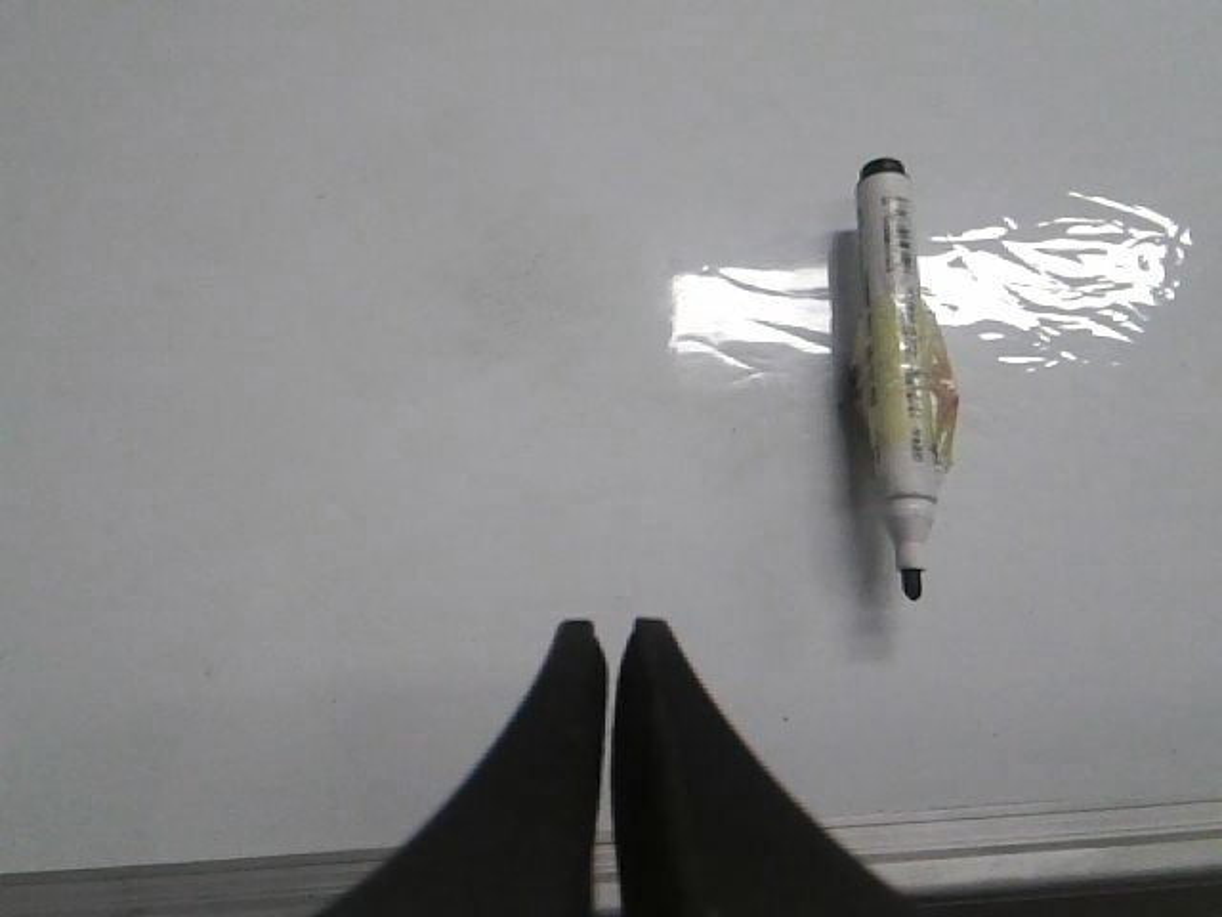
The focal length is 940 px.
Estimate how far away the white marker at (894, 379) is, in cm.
25.5
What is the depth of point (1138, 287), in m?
0.29
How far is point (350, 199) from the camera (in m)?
0.30
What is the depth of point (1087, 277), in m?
0.29
